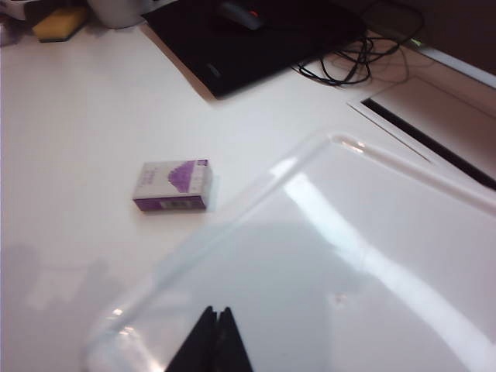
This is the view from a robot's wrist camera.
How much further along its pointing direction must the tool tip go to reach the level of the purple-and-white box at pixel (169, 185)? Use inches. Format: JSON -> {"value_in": 9.9}
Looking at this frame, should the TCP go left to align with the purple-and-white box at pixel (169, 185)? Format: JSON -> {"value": true}
